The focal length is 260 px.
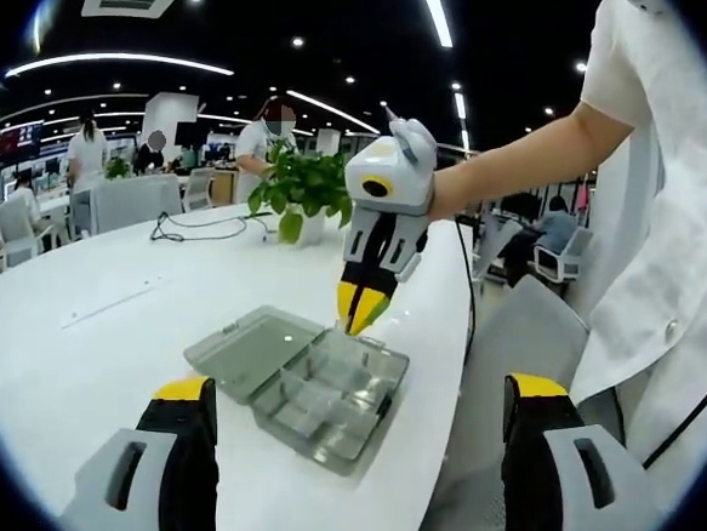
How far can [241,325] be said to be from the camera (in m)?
0.327

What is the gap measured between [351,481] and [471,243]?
120.4cm

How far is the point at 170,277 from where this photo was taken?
0.455 meters

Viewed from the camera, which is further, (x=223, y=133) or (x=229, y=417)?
(x=223, y=133)

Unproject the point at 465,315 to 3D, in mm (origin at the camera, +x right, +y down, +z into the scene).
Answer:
(236, 106, 498)

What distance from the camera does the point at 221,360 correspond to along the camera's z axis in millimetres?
258

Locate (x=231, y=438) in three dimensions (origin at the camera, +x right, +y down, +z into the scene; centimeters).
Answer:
(-12.4, 17.2, 19.1)

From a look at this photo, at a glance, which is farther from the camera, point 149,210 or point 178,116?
point 178,116

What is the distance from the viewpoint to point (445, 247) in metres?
1.007

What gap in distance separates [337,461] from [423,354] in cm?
22.3

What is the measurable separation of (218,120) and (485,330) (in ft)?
21.754

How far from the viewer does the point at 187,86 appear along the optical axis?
3.378 m

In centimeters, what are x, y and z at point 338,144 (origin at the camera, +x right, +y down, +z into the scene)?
(-32.3, -262.4, 513.0)

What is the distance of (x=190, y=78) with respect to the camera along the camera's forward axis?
122.27 inches

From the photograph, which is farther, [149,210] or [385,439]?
[149,210]

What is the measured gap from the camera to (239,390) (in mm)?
220

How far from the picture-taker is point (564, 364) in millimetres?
194

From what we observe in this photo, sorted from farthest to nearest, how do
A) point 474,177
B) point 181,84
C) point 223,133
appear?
point 223,133, point 181,84, point 474,177

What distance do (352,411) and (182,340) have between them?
26.5 cm

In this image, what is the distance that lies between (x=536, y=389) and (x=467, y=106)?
5.224 meters

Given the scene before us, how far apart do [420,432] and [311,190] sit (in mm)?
624

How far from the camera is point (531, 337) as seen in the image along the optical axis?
0.888ft

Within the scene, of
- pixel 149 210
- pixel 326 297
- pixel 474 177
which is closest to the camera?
pixel 474 177
